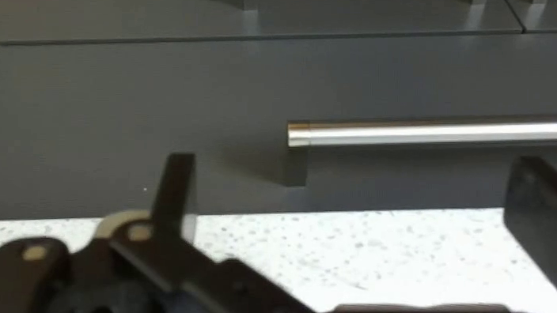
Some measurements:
> Looking at this photo, is the point at x=157, y=138 or the point at x=9, y=23 farther from where the picture was taken?
The point at x=9, y=23
> Find the distance between the long steel drawer handle seen at x=513, y=131 and the camera. I need it in centimetres.
~31.7 cm
> Okay, the point at x=206, y=142 versus the point at x=221, y=289: which one's closer to the camera?
The point at x=221, y=289
